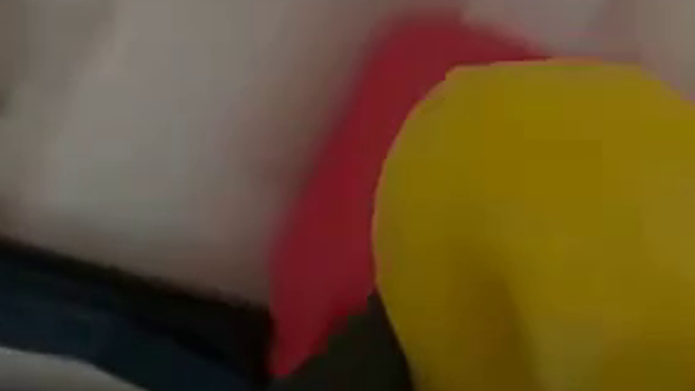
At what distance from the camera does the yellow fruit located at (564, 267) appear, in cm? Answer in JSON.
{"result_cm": 7.4}
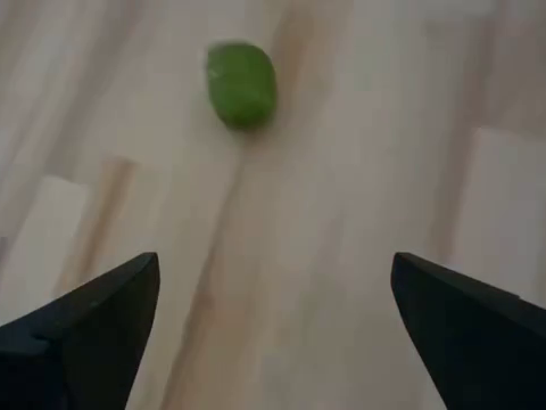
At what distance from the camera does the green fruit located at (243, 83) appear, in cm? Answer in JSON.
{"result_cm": 21.8}
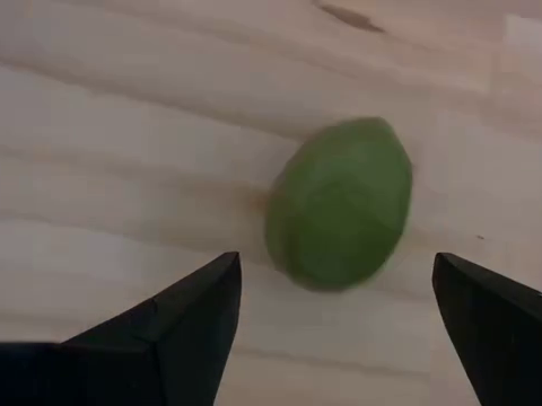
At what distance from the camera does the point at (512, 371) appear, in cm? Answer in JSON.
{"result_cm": 6.8}
